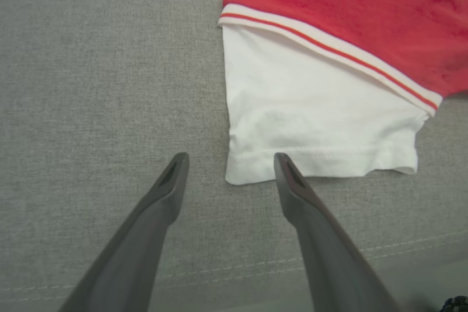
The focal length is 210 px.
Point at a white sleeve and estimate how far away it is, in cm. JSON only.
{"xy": [316, 115], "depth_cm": 12.6}
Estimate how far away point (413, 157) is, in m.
0.132
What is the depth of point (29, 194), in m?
0.109
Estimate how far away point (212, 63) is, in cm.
14.3
